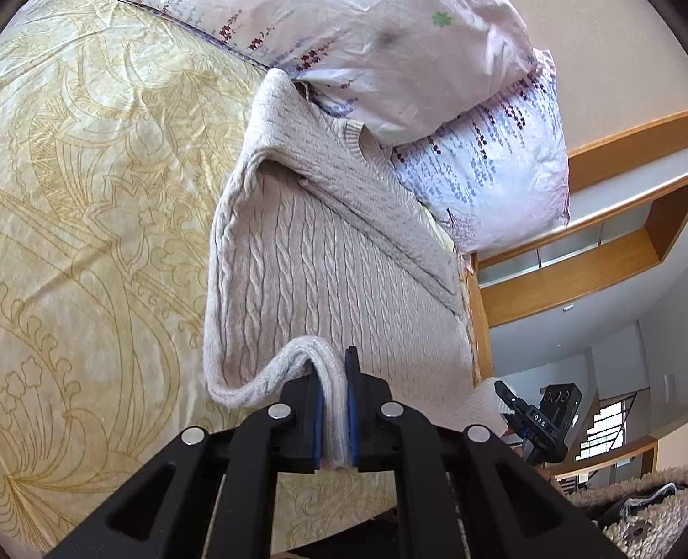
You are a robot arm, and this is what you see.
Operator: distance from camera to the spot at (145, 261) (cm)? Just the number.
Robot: 11.7
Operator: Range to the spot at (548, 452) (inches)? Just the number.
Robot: 10.2
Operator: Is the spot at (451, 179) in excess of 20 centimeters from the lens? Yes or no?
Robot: yes
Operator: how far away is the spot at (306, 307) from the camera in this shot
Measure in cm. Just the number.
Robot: 19.4
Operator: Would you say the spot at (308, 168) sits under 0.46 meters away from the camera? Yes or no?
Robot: yes
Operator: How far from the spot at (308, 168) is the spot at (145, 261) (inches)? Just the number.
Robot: 5.8
